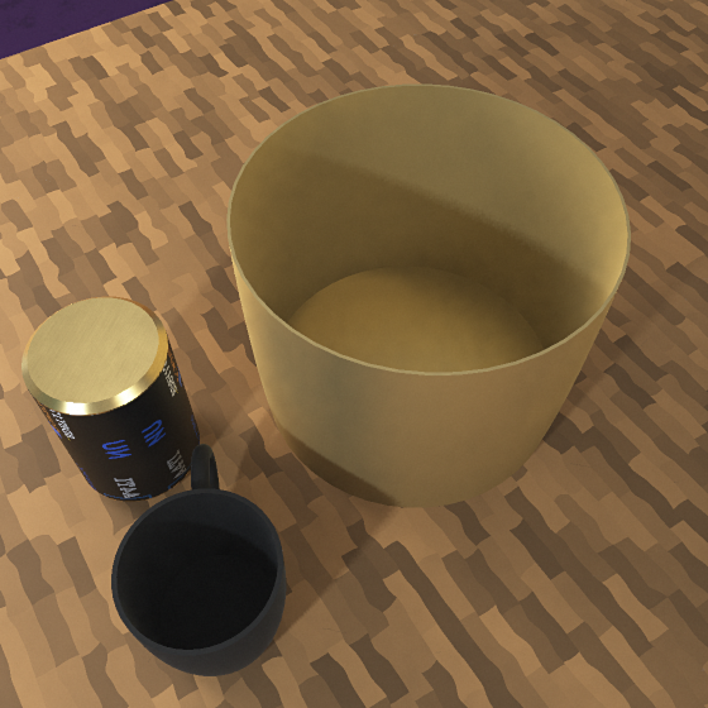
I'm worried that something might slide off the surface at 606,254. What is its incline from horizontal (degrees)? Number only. 89
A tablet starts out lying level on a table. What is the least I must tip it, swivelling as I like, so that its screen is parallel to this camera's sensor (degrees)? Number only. 35
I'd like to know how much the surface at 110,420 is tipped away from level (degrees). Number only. 90
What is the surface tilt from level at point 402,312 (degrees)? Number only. 0
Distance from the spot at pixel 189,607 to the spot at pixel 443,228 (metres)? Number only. 0.293
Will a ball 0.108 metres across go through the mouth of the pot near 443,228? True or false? true
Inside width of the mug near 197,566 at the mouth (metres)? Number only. 0.076
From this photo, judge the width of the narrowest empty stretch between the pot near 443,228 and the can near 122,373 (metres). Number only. 0.041
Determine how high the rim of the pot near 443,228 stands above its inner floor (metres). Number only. 0.150
